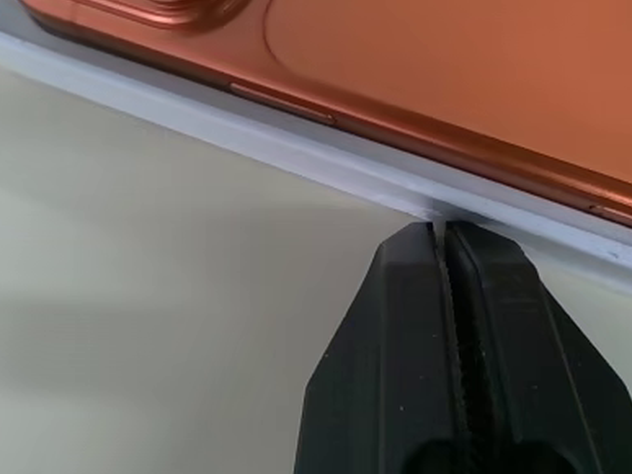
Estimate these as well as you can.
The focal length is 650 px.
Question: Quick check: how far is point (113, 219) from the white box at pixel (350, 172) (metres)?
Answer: 0.043 m

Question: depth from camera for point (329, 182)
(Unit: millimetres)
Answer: 104 mm

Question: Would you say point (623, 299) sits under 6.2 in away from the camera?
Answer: Yes

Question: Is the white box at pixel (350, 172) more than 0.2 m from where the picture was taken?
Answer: No

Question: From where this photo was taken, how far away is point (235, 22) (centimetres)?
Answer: 9.1 cm

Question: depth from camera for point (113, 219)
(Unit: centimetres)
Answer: 11.2 cm

